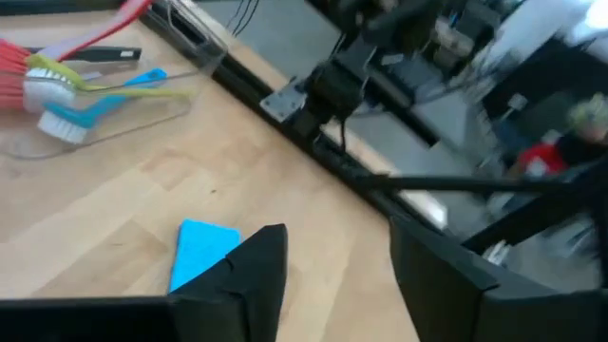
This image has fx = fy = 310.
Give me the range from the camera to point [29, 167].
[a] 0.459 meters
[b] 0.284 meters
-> b
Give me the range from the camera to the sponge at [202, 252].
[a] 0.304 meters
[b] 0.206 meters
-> a
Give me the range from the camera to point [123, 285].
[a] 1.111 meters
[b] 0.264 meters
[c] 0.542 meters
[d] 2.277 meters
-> b
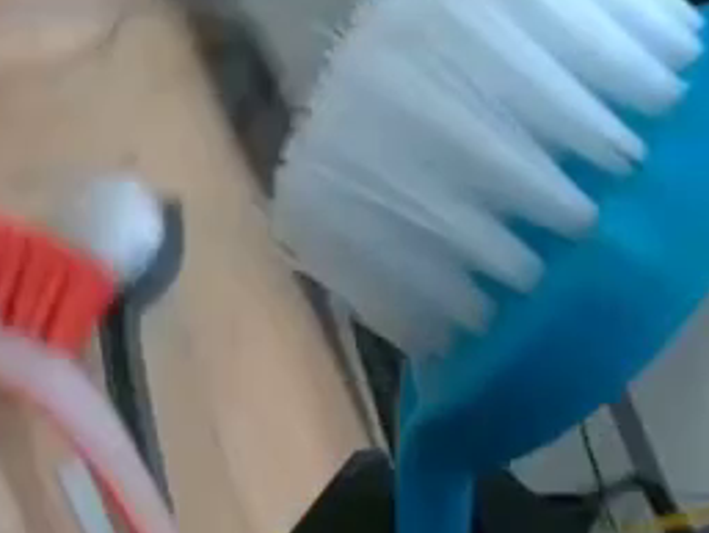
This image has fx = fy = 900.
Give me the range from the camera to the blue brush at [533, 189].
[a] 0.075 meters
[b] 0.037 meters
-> a
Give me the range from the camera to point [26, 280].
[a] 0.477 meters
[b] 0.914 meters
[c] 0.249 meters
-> c
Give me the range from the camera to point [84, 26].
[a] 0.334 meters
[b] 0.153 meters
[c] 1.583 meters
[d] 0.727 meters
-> a
